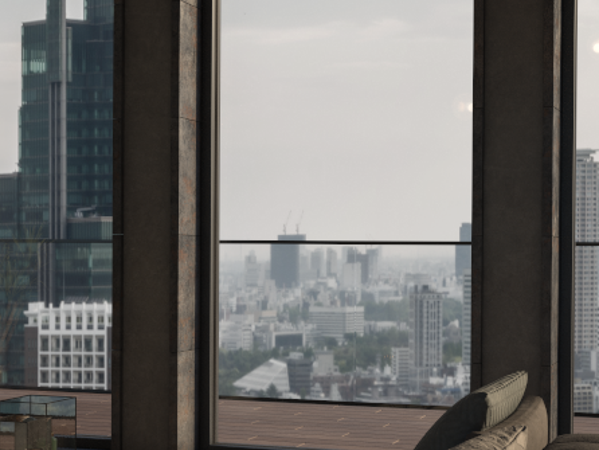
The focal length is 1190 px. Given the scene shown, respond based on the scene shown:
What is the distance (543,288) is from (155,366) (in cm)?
206

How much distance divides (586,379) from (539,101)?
1361 mm

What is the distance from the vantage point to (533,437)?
3.17m

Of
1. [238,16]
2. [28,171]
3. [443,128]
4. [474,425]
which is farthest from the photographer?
[28,171]

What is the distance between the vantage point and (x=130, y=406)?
6.23 m

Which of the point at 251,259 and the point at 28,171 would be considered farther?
the point at 28,171

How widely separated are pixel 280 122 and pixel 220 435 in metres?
1.69

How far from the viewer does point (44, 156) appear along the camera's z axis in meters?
6.75

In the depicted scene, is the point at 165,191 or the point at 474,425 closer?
the point at 474,425

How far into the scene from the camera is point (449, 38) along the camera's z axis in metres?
5.94

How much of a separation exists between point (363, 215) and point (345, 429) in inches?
43.5

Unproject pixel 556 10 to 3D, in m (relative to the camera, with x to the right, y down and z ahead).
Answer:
(1.21, -1.01, 5.53)

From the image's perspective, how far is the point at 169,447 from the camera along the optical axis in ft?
20.0

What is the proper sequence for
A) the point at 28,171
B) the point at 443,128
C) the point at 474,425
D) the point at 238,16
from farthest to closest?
1. the point at 28,171
2. the point at 238,16
3. the point at 443,128
4. the point at 474,425

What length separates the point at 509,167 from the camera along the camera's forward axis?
554 centimetres

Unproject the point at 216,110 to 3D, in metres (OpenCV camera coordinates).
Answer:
(-0.44, -0.61, 6.38)

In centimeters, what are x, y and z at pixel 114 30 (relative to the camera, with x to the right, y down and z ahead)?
(-95, -101, 627)

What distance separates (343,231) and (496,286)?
0.94 metres

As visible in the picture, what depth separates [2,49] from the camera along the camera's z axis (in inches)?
270

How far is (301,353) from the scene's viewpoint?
618 cm

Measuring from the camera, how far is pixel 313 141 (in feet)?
20.3

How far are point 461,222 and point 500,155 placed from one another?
0.48 meters

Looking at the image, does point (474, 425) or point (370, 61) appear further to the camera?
point (370, 61)
